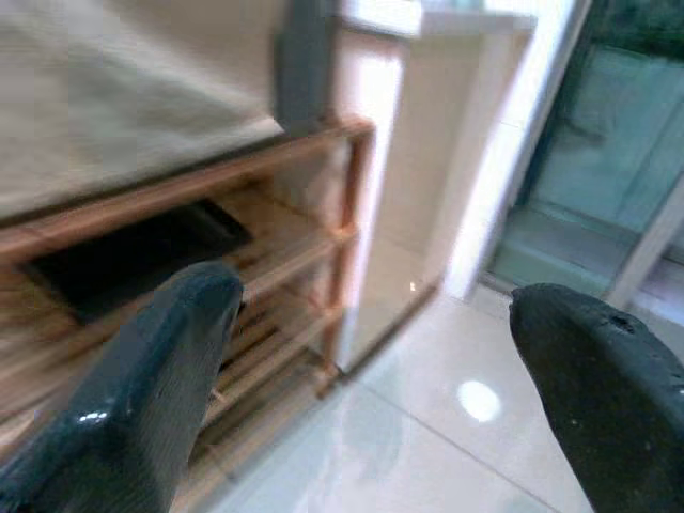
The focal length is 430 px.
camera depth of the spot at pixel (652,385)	62 millimetres
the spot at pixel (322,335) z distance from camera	848 millimetres
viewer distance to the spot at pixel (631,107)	1006 millimetres
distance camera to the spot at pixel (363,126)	636 millimetres
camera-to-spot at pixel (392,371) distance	1041 millimetres
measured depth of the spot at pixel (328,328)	841 millimetres
